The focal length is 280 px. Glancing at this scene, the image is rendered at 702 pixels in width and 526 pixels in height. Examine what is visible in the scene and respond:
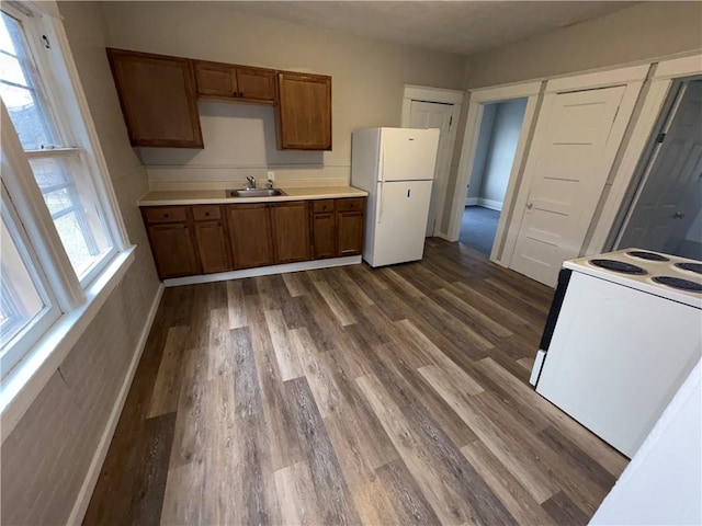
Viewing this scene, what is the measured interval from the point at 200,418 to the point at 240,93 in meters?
2.75

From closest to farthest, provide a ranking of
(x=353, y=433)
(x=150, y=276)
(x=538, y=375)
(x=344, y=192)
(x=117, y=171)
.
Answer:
(x=353, y=433) → (x=538, y=375) → (x=117, y=171) → (x=150, y=276) → (x=344, y=192)

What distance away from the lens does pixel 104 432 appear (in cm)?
137

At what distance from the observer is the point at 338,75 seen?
3227mm

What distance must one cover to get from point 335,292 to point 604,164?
279cm

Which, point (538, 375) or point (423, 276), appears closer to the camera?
point (538, 375)

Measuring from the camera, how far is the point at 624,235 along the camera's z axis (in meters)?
2.62

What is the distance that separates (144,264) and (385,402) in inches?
88.5

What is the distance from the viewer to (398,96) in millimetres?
3621

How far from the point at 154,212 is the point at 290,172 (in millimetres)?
1502

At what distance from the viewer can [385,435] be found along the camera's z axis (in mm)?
1475

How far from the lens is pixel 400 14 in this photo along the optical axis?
8.52 ft

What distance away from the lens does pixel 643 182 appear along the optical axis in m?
2.44

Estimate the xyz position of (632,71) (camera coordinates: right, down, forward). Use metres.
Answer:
(2.31, -1.57, 2.28)

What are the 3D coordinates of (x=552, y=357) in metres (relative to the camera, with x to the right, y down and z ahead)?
(1.20, 0.57, 1.66)

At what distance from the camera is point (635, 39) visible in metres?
2.28

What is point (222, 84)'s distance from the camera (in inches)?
102

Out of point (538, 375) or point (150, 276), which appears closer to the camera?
point (538, 375)

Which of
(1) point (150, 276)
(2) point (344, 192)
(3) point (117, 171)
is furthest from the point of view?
(2) point (344, 192)

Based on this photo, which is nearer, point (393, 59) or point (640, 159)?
point (640, 159)

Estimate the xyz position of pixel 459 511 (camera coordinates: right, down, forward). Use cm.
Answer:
(46, 105, 117)

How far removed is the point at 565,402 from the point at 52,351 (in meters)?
2.46

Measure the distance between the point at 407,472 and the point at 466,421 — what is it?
47cm
